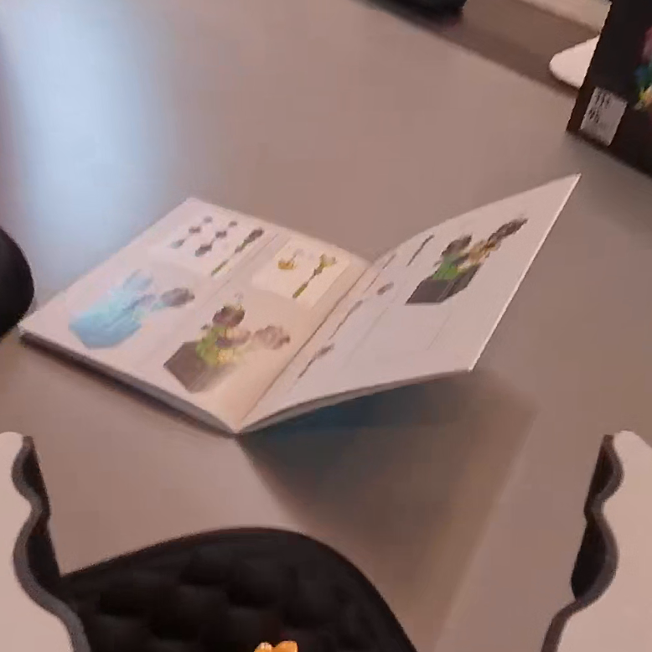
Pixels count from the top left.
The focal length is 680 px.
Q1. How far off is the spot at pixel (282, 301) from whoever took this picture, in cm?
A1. 29.7 cm.

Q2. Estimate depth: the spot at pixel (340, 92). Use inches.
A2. 18.3 in, roughly.

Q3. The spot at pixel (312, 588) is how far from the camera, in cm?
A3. Estimated at 17.9 cm.

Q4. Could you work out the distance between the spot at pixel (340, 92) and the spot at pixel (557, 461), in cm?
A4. 30.1 cm

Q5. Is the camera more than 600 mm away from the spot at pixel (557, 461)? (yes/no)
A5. No.

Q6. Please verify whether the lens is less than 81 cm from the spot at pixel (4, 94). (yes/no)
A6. Yes.

